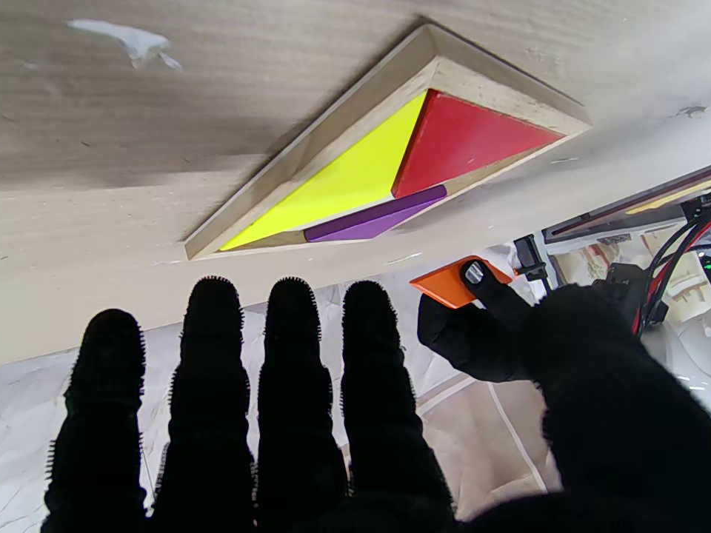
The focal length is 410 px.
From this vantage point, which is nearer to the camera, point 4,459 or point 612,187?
point 4,459

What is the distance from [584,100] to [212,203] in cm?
19.6

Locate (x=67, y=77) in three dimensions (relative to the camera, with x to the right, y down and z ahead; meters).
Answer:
(-0.066, -0.044, 0.085)

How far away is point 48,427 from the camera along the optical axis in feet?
1.412

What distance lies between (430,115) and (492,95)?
23mm

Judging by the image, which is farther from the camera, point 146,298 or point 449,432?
point 449,432

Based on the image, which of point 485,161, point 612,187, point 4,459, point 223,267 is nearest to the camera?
point 485,161

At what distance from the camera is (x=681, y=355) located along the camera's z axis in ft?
1.109

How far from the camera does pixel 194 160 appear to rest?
14.0 centimetres

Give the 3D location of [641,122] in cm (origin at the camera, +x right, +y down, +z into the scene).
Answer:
(19.8, -10.1, 31.3)

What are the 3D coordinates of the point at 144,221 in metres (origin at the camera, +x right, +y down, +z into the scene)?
(-0.096, -0.021, 0.174)

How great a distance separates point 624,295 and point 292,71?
0.325m

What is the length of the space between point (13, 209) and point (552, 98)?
0.217m

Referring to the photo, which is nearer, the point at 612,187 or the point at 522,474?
the point at 612,187

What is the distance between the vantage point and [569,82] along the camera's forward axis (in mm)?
196

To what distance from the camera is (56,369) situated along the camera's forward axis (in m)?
0.453

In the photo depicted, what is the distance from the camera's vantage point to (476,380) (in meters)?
0.974

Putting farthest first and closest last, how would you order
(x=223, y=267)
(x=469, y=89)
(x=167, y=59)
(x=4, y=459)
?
(x=4, y=459) → (x=223, y=267) → (x=469, y=89) → (x=167, y=59)

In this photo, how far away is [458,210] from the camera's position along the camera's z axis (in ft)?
1.340

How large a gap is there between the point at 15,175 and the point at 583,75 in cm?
22.4

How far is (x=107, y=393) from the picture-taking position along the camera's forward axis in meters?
0.087

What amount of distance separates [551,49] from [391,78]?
2.94 inches

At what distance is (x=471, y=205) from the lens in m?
0.403
